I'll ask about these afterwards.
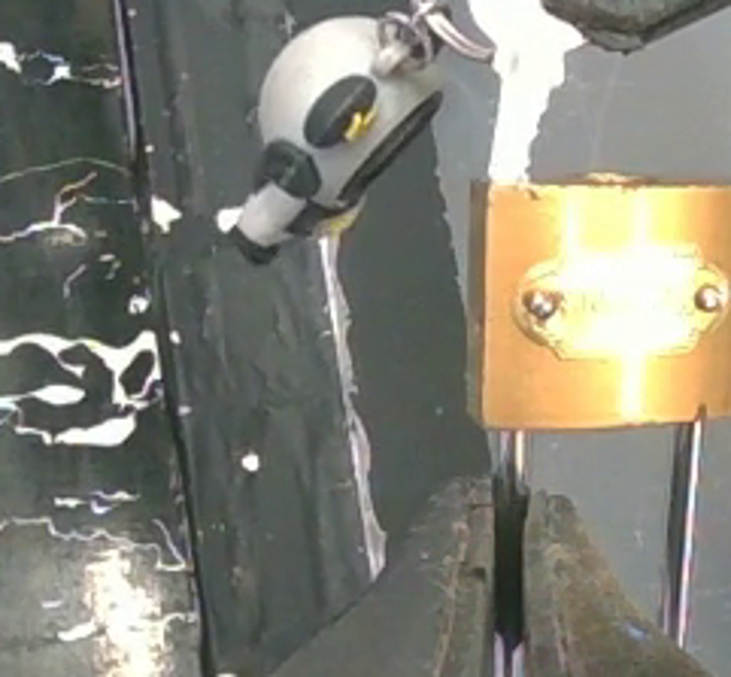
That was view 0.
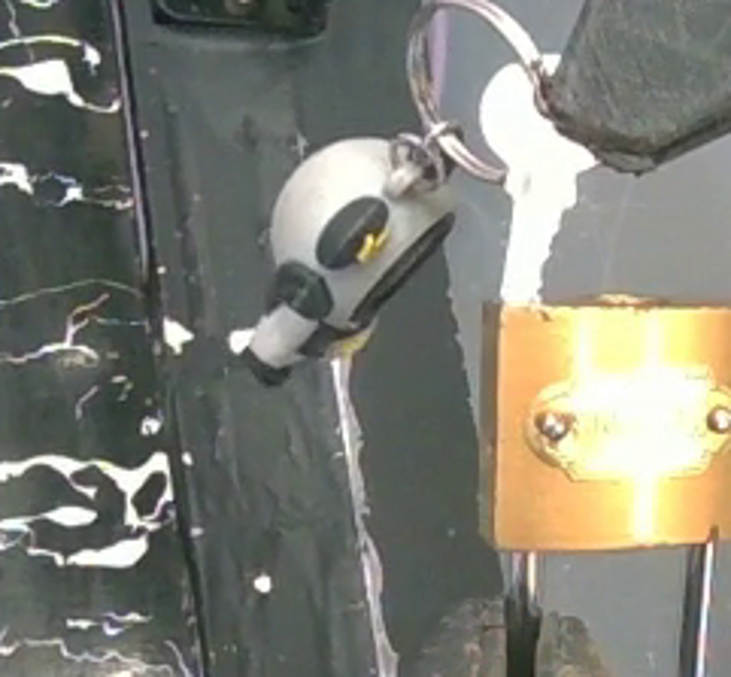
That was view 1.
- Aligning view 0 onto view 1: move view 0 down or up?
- Down
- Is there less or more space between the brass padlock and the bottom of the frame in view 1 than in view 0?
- Less
